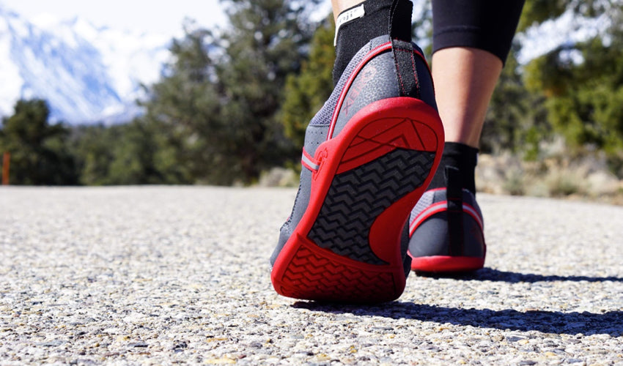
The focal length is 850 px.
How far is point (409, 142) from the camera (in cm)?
57.3
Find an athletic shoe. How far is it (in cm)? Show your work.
Position in the image: (360, 181)
Edges: (323, 299), (404, 42)
Span in pixels = √((404 − 323)² + (299 − 42)²) = 269 px
Actual span ≈ 18.9 cm
Distance = focal length × actual span / span in pixels = 850 × 18.9 / 269 = 59.7 cm
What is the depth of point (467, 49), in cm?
77.4
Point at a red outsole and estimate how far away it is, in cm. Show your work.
Position in the image: (385, 229)
Edges: (319, 299), (407, 97)
Span in pixels = √((407 − 319)² + (299 − 97)²) = 220 px
Actual span ≈ 15.6 cm
Distance = focal length × actual span / span in pixels = 850 × 15.6 / 220 = 60.3 cm
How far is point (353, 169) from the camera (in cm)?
58.2
